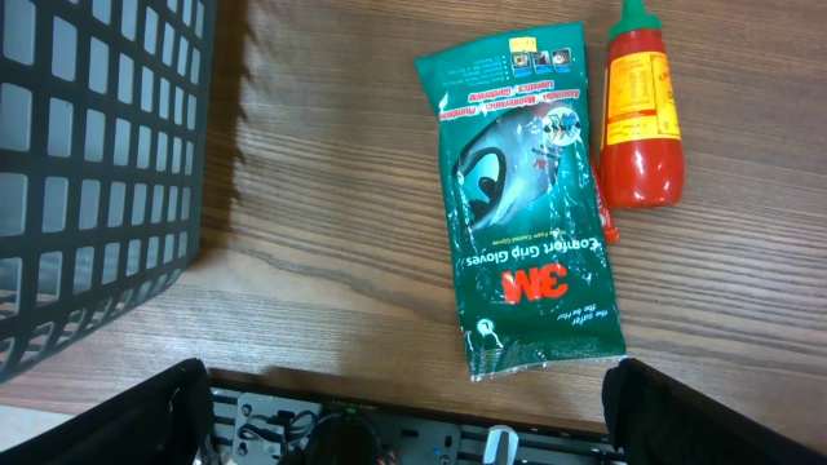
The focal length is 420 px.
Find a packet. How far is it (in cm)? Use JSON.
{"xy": [504, 83], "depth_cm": 34.0}
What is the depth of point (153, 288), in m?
0.303
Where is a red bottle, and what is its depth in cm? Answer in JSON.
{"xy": [641, 150], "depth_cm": 32.3}
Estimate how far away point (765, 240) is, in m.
0.380
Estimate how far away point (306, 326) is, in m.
0.390
